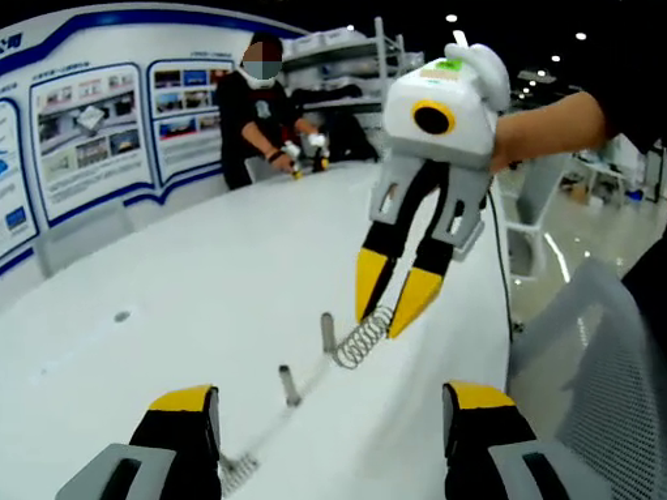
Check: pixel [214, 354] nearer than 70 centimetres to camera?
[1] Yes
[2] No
[1]
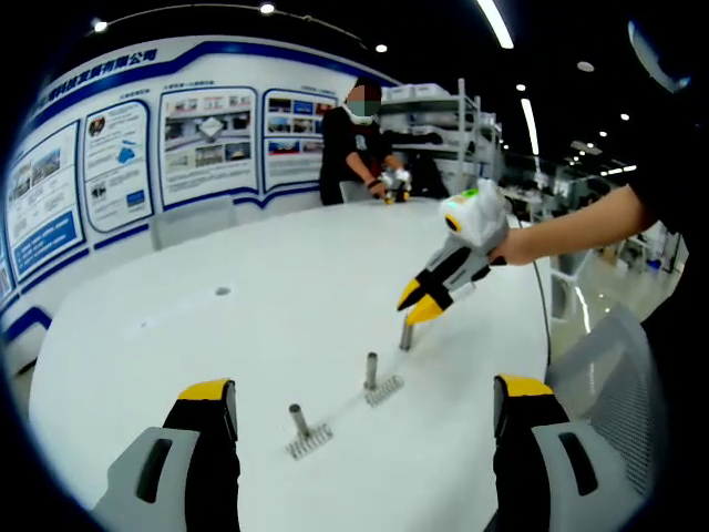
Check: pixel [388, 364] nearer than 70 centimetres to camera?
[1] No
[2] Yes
[2]
